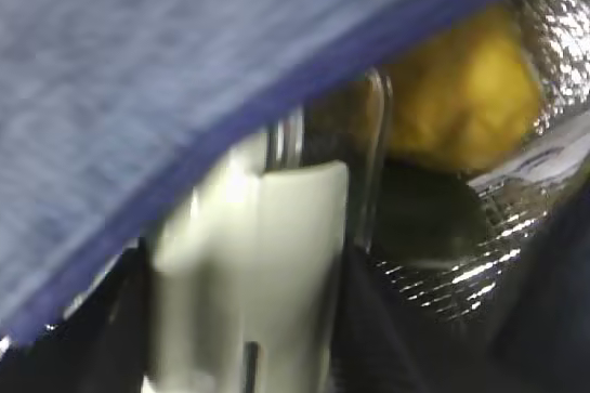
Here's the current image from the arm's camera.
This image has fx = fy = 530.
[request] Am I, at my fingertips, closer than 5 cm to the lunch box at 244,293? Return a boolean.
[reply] true
